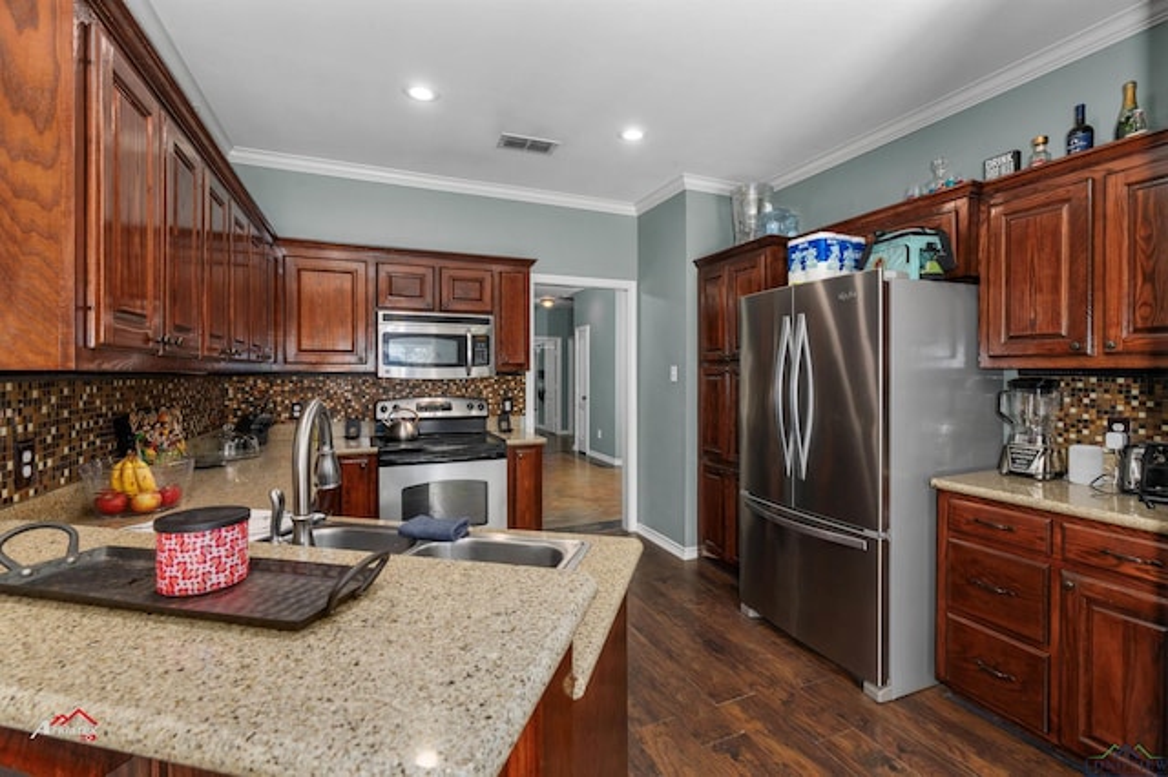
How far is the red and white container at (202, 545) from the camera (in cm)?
72.4
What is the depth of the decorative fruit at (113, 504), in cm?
182.2
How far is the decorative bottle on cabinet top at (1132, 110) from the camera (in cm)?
214.5
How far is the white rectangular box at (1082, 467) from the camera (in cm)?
227.0
